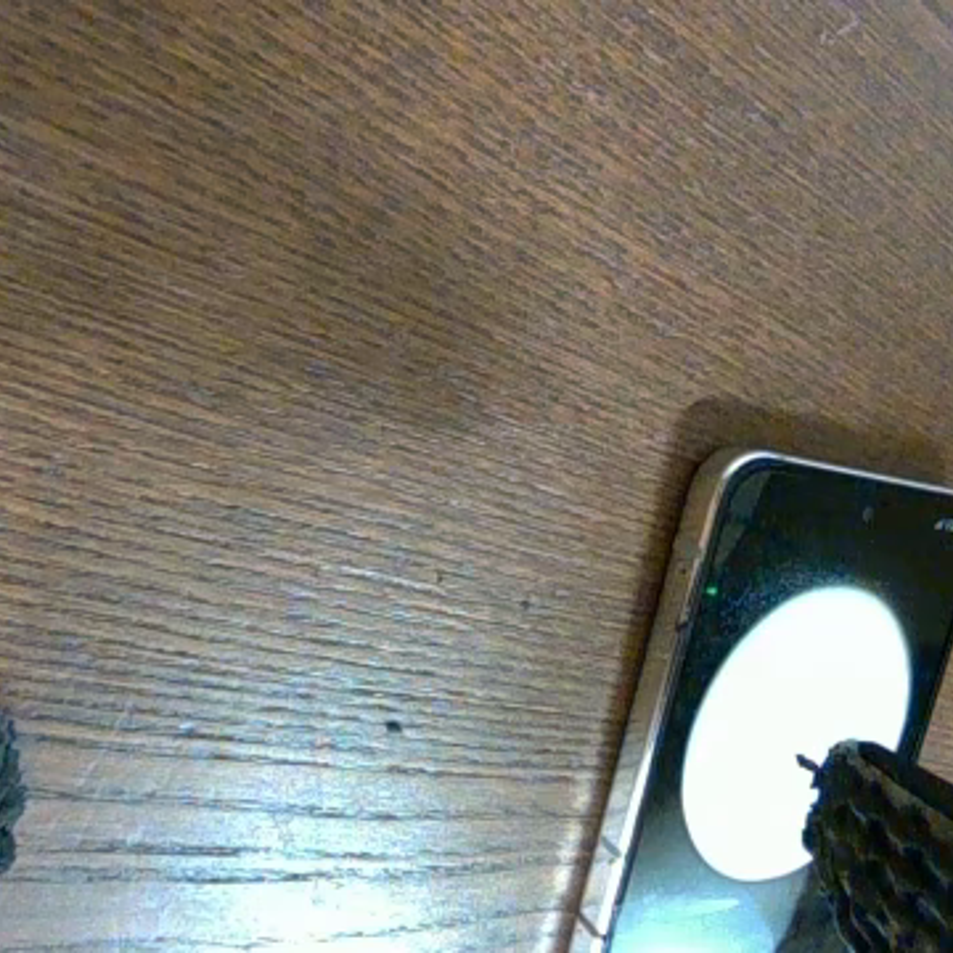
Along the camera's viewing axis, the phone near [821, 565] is 147 mm out.
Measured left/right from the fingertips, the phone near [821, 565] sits 67 mm right.
